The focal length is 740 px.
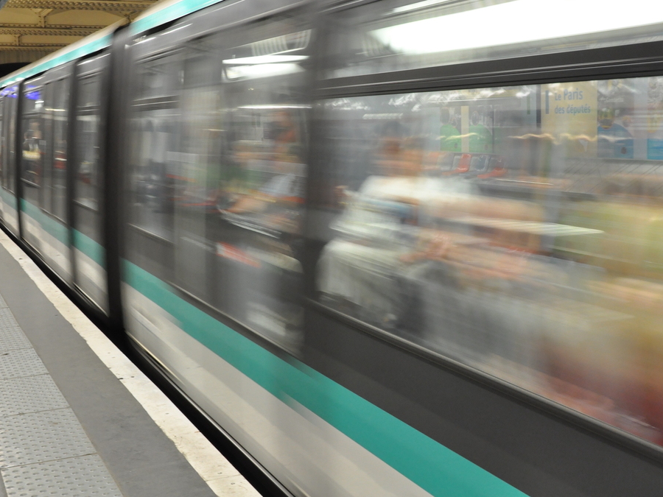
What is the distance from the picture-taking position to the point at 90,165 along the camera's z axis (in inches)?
233

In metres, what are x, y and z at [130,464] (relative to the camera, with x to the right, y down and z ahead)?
(-0.86, 0.92, 3.19)

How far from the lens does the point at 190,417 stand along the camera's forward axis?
4.09m

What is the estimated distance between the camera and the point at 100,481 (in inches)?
119

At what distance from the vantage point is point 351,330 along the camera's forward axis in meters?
2.40

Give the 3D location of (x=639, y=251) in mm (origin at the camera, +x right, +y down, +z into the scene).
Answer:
(604, 6, 1448)

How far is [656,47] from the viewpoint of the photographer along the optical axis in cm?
138

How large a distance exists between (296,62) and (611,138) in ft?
4.72

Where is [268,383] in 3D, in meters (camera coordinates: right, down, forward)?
(-0.25, 0.55, 3.03)

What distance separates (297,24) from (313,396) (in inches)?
52.2

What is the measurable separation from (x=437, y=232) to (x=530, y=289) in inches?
14.1

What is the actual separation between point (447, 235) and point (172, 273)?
8.07ft

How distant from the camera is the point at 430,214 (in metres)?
2.02

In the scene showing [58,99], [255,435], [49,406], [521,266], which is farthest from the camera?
[58,99]

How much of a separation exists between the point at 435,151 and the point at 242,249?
4.61ft

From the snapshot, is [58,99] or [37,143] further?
[37,143]

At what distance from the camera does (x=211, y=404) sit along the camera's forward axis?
375 centimetres

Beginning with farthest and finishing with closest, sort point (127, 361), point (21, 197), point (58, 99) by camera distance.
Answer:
point (21, 197), point (58, 99), point (127, 361)

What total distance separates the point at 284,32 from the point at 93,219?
363cm

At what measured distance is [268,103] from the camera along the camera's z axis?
2.91m

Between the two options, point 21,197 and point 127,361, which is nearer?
point 127,361

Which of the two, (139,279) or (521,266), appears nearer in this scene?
(521,266)

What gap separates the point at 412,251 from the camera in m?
2.10
